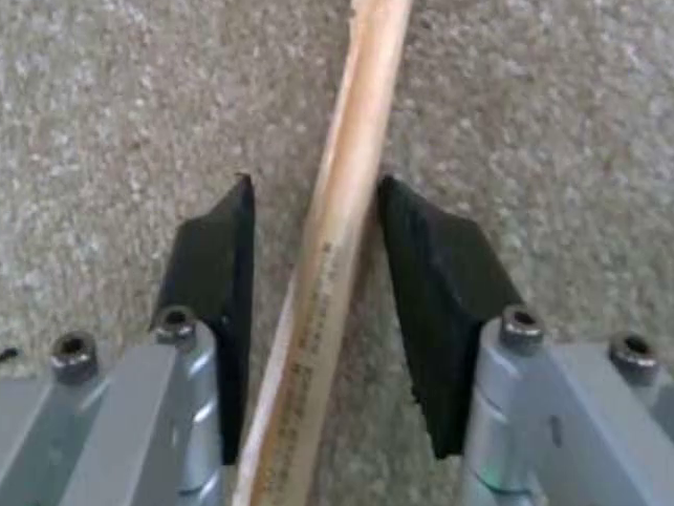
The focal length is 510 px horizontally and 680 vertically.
Looking through the camera, the wooden stick at (x=347, y=160) is about 115 millimeters away.
The real-world distance between the wooden stick at (x=347, y=160) and the spot at (x=437, y=362) is approximately 39 millimeters.
The distance between the camera and the spot at (x=337, y=316) comes out to 112 millimeters.
Going straight from the spot at (x=671, y=138) to the spot at (x=43, y=142) covers 163 millimeters.
Between the spot at (x=437, y=362) and the spot at (x=60, y=237), the one that lies farther from the camera is the spot at (x=60, y=237).
Out of the spot at (x=505, y=331) and the spot at (x=43, y=142), the one further from the camera is the spot at (x=43, y=142).
The distance from the spot at (x=60, y=237) to the spot at (x=337, y=316) is 81 millimeters.
The spot at (x=505, y=331) and the spot at (x=478, y=235) sit about 23 millimeters from each other.
